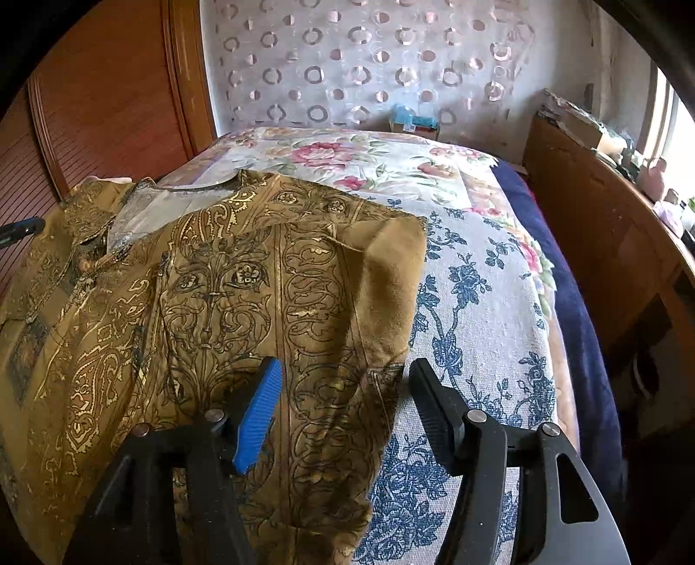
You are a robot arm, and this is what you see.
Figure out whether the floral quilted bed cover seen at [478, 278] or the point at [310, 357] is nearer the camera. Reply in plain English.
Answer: The point at [310, 357] and the floral quilted bed cover seen at [478, 278] differ in depth, and the closer of them is the point at [310, 357].
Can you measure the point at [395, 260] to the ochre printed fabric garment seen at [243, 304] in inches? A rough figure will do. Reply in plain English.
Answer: From the point at [395, 260] to the ochre printed fabric garment seen at [243, 304] it is 4 inches.
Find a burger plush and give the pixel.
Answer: There isn't a burger plush in this view.
